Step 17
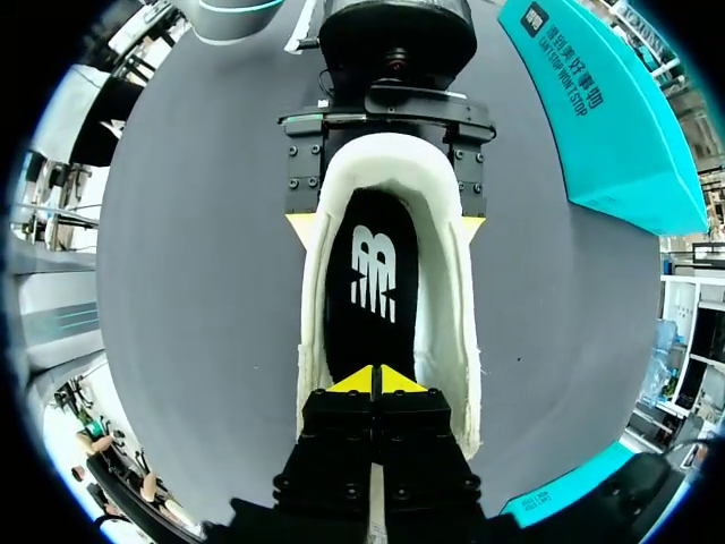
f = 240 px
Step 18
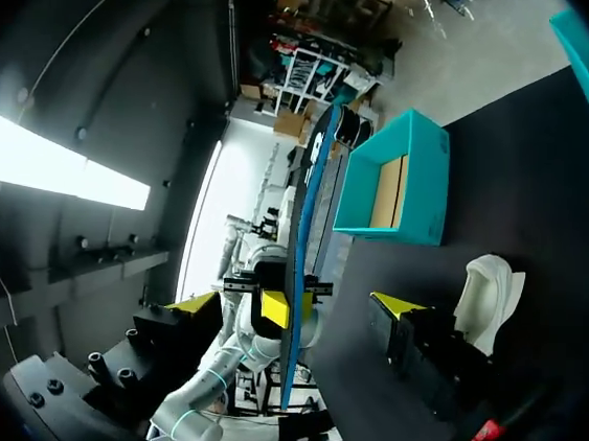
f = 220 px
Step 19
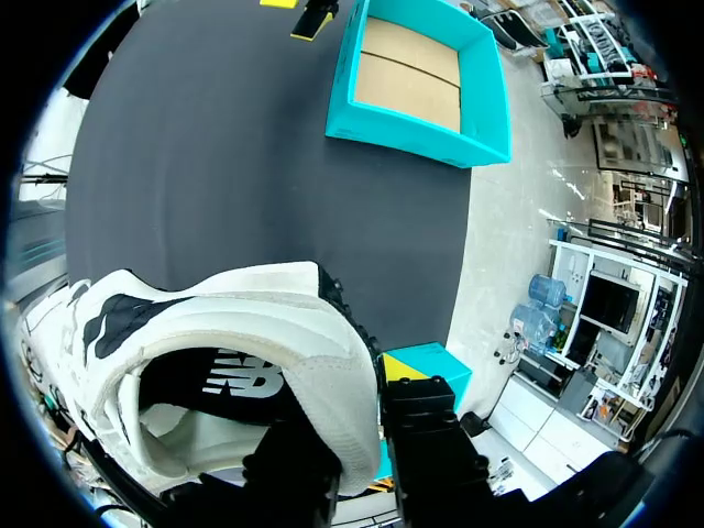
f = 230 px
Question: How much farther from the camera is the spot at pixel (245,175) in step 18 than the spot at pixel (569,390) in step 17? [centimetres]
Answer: 456.6 cm

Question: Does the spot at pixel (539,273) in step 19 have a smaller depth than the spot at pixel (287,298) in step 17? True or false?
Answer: false

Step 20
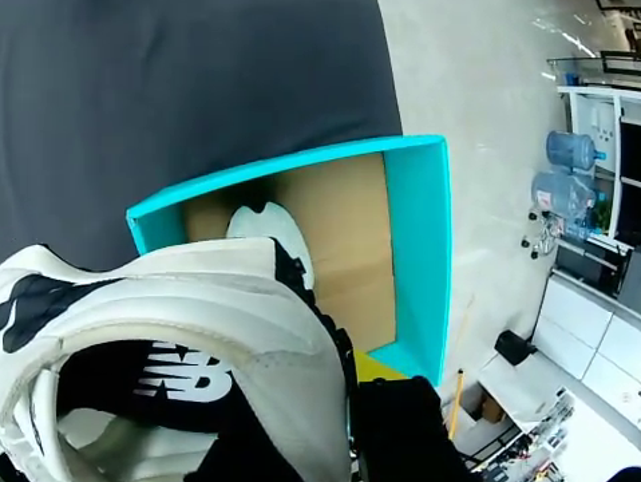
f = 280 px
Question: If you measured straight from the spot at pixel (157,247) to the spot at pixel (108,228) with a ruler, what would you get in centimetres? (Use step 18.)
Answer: 196.8 cm

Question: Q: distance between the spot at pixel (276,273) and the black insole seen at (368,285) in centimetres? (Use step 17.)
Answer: 8.4 cm

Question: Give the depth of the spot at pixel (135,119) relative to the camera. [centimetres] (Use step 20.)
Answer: 27.2 cm

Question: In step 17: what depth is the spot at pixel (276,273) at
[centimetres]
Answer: 17.6 cm

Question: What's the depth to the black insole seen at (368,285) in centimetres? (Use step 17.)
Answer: 13.7 cm

